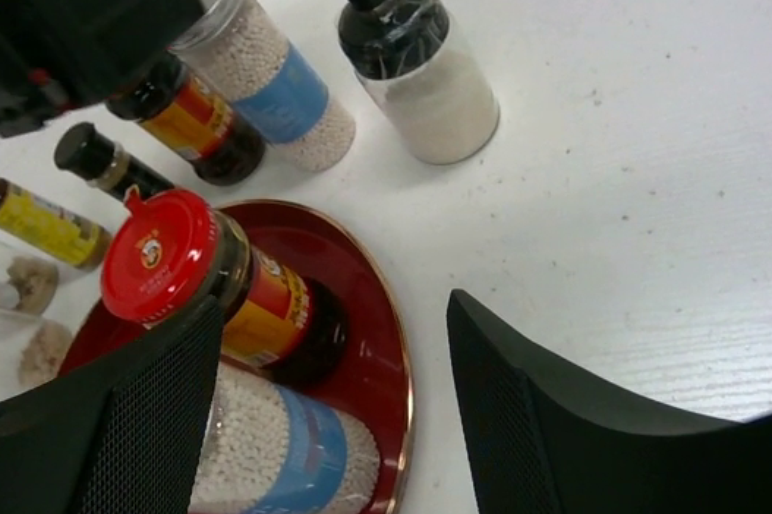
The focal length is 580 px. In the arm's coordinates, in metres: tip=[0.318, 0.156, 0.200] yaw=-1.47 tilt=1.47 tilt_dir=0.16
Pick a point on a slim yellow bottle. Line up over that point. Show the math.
Slim yellow bottle: pixel (27, 214)
Going straight down, the gripper lands at: (530, 442)
Offset right in the image ≈ -0.346 m
Offset up in the image ≈ 0.199 m
Image right, in the arm's axes = (cos(yaw), sin(yaw)) = (cos(-1.47), sin(-1.47)) = (0.101, -0.995)
Image up, in the arm's axes = (-sin(yaw), cos(yaw)) = (0.995, 0.101)
Move = offset right × image right + offset up × image up = -0.346 × (0.101, -0.995) + 0.199 × (0.995, 0.101) = (0.163, 0.364) m
Goal = tip + move = (0.318, 0.156) + (0.163, 0.364) = (0.481, 0.520) m
Distance to move = √(0.163² + 0.364²) = 0.399 m
Already lined up (within 0.02 m)? 0.399 ≥ 0.02, so no
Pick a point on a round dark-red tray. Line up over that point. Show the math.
Round dark-red tray: pixel (397, 387)
Going straight down, the gripper lands at: (530, 442)
Offset right in the image ≈ -0.066 m
Offset up in the image ≈ 0.036 m
Image right, in the arm's axes = (cos(yaw), sin(yaw)) = (cos(-1.47), sin(-1.47)) = (0.101, -0.995)
Image up, in the arm's axes = (-sin(yaw), cos(yaw)) = (0.995, 0.101)
Move = offset right × image right + offset up × image up = -0.066 × (0.101, -0.995) + 0.036 × (0.995, 0.101) = (0.029, 0.069) m
Goal = tip + move = (0.318, 0.156) + (0.029, 0.069) = (0.347, 0.225) m
Distance to move = √(0.029² + 0.069²) = 0.075 m
Already lined up (within 0.02 m)? 0.075 ≥ 0.02, so no
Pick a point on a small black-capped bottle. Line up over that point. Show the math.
Small black-capped bottle: pixel (107, 160)
Going straight down, the gripper lands at: (530, 442)
Offset right in the image ≈ -0.254 m
Offset up in the image ≈ 0.215 m
Image right, in the arm's axes = (cos(yaw), sin(yaw)) = (cos(-1.47), sin(-1.47)) = (0.101, -0.995)
Image up, in the arm's axes = (-sin(yaw), cos(yaw)) = (0.995, 0.101)
Move = offset right × image right + offset up × image up = -0.254 × (0.101, -0.995) + 0.215 × (0.995, 0.101) = (0.188, 0.274) m
Goal = tip + move = (0.318, 0.156) + (0.188, 0.274) = (0.506, 0.430) m
Distance to move = √(0.188² + 0.274²) = 0.332 m
Already lined up (within 0.02 m)? 0.332 ≥ 0.02, so no
